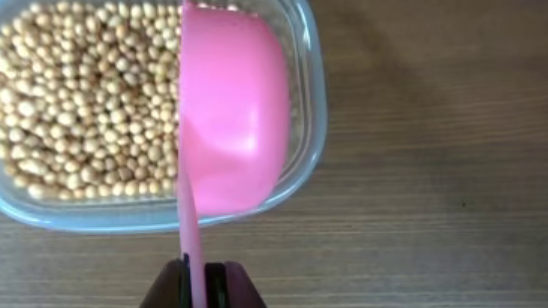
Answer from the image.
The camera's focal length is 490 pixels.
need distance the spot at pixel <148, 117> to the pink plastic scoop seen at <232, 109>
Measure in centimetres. 11.5 centimetres
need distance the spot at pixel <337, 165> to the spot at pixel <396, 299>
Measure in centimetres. 8.4 centimetres
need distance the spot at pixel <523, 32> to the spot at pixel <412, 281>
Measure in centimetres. 16.4 centimetres
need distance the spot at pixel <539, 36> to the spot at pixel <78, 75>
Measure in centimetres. 27.2 centimetres
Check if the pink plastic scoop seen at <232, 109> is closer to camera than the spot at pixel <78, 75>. yep
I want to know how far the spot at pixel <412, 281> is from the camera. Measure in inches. 11.9 inches
